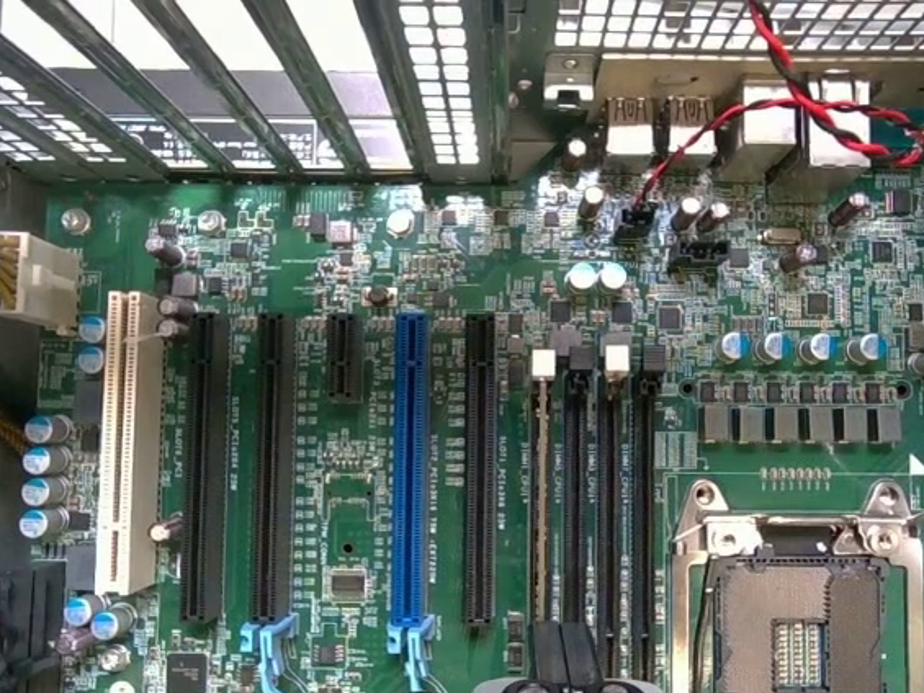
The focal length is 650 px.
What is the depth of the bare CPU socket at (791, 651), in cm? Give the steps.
Actual size ≈ 5.0 cm
Endpoints: (715, 651), (880, 651)
Size in the image = 880 − 715 = 165 px
Depth = focal length × actual size / size in the image = 650 × 5.0 / 165 = 19.7 cm
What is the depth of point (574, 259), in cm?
20.0
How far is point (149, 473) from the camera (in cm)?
18.9
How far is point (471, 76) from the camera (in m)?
0.141
